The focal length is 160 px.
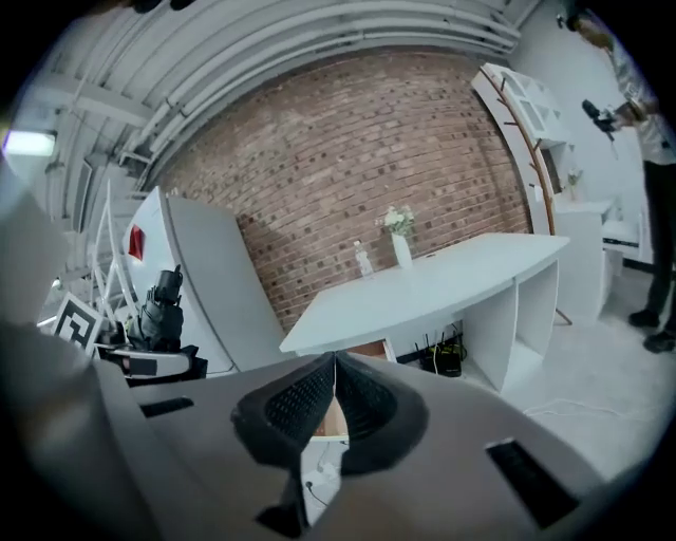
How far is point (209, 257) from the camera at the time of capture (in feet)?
2.058

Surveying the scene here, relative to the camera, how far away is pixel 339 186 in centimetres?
88.4

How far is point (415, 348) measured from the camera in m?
0.966

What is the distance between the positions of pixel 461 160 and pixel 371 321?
1.184m

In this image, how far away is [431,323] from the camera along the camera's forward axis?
86.3 cm

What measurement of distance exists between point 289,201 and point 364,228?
1.625 ft

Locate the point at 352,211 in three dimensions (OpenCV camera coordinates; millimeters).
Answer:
(92, -361, 908)

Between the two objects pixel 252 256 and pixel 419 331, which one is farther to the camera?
pixel 252 256

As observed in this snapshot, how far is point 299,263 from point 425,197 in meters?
0.887

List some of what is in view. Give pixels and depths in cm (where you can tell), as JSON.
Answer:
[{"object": "umbrella", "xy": [164, 311]}, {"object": "vase", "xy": [401, 248], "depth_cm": 78.0}]

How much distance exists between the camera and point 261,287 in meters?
0.978

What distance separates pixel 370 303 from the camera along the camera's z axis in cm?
57.6

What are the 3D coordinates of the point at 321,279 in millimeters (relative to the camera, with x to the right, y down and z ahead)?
(-96, 43, 1008)

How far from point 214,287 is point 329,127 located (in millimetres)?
1125

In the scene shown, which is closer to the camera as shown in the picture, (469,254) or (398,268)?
(469,254)

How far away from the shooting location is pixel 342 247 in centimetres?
95.5

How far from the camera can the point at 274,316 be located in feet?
3.288

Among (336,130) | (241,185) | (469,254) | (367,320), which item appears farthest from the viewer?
(241,185)
